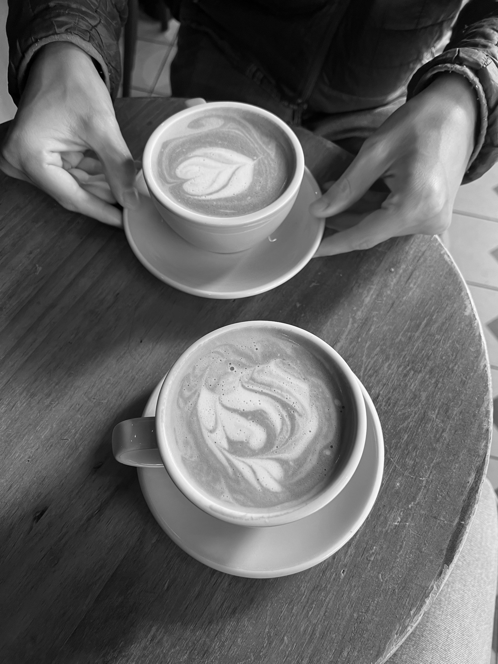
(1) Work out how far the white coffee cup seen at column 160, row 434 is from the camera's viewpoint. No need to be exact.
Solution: About 35 cm from the camera.
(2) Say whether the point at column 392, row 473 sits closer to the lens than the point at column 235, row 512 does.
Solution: no
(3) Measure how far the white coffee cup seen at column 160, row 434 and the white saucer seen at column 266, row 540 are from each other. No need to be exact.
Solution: It comes to 9 cm.
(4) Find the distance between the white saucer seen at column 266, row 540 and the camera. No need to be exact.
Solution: That's 37 cm.
